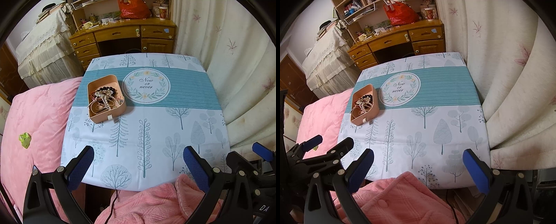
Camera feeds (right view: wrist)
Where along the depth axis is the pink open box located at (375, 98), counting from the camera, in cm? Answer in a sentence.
The estimated depth of the pink open box located at (375, 98) from the camera is 43.6 cm.

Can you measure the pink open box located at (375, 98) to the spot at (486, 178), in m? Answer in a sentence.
A string stretched from the pink open box located at (375, 98) to the spot at (486, 178) would measure 0.468 m.

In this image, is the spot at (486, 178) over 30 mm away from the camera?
yes

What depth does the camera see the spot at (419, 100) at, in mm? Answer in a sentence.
The spot at (419, 100) appears at a camera distance of 409 mm.

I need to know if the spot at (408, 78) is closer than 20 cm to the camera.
no

